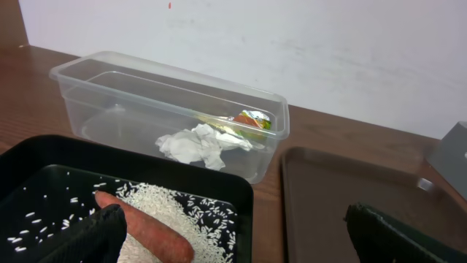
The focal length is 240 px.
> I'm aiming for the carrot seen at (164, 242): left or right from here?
left
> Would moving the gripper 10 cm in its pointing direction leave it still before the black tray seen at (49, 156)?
yes
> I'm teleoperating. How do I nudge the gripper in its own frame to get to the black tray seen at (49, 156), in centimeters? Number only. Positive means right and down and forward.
-23.1, 8.4, 17.7
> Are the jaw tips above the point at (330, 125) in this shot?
no
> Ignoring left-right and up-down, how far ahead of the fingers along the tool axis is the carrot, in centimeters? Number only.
8.0
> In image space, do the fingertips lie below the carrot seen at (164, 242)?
no
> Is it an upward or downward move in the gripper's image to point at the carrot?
down
